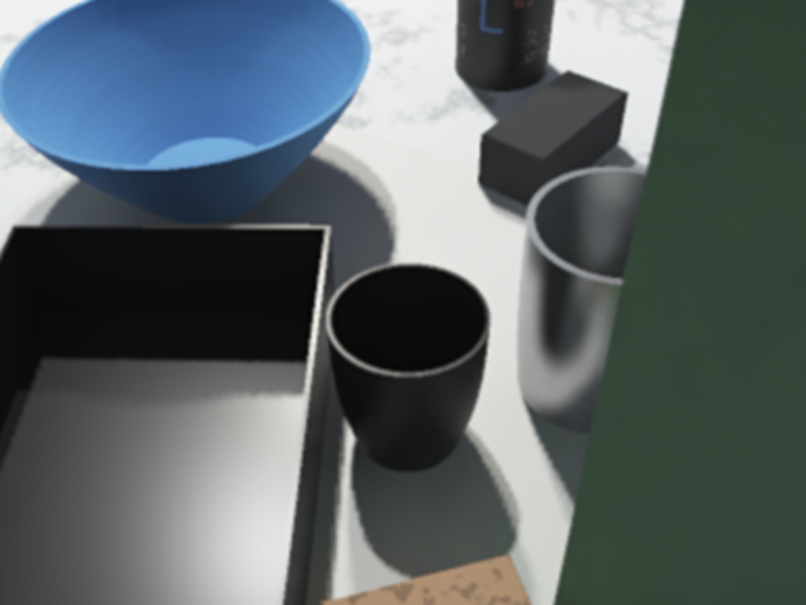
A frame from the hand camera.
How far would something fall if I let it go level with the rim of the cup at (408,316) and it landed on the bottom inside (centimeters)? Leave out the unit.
5.6
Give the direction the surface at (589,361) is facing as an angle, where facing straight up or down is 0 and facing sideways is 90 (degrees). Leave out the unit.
88
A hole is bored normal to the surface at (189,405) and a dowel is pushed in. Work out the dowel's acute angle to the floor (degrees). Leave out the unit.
90
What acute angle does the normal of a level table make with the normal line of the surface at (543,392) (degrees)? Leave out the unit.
85
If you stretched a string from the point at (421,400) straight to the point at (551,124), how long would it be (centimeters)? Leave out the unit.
19.2
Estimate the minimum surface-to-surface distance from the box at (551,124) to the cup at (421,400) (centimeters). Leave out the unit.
11.6
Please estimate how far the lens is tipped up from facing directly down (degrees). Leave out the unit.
47
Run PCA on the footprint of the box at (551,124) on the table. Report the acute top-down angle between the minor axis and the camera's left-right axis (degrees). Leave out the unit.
40
